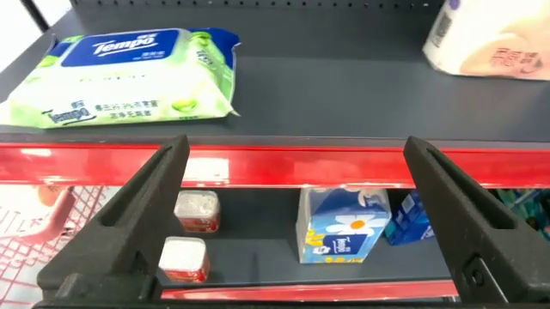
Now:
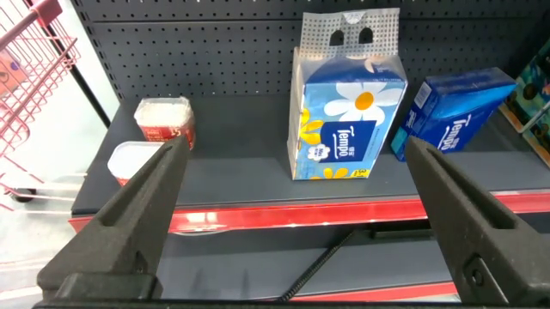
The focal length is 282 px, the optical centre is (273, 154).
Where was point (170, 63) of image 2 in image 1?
hidden
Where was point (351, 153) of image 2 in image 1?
[348, 250]
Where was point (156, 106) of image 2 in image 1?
[190, 197]
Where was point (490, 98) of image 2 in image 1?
hidden
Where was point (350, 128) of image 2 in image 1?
[346, 238]
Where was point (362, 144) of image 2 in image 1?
[356, 246]
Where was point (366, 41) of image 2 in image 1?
hidden
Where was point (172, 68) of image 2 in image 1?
hidden
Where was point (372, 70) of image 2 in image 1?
[364, 204]
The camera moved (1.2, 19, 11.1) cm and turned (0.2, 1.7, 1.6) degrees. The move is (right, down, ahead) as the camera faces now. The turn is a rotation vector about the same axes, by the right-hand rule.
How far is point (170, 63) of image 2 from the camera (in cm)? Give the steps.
In image 1: hidden, so can't triangulate
Depth ≈ 58.9 cm
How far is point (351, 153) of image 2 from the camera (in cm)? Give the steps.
In image 1: (348, 250)
Lens distortion: small
Without the rotation = (348, 250) rotated by (-0.2, -1.7, -1.6) degrees = (342, 248)
Disparity in y = 248 - 153 = 95 px
Pixels from centre = 248 - 154 = 94 px
Depth = (focal length * move down - pixels from centre * move ahead) / disparity = (282 * 19 - 94 * 11.1) / 95 = (5358 - 1043.4) / 95 = 4314.6 / 95 = 45.4 cm
